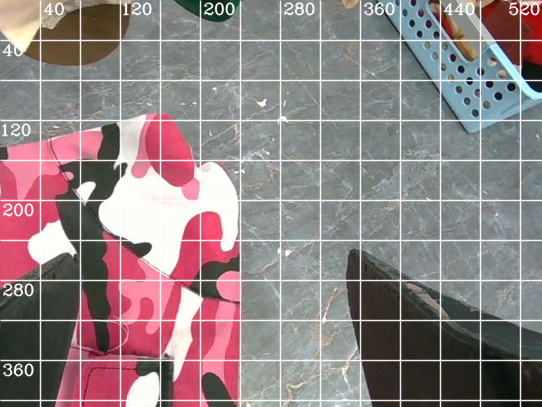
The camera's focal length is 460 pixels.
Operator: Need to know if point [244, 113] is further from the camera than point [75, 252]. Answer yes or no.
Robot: yes
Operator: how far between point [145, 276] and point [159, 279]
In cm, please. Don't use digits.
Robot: one centimetre
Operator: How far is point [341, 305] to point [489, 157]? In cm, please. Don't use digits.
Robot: twenty-five centimetres
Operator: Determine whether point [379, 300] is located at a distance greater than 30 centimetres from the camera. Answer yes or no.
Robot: no
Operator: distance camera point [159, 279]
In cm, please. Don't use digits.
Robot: thirty centimetres
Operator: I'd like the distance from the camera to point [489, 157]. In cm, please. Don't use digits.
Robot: fifty-one centimetres
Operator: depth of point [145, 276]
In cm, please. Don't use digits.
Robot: twenty-nine centimetres
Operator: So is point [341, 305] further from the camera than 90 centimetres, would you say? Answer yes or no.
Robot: no
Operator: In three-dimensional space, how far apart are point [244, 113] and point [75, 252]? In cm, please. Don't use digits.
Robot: twenty centimetres
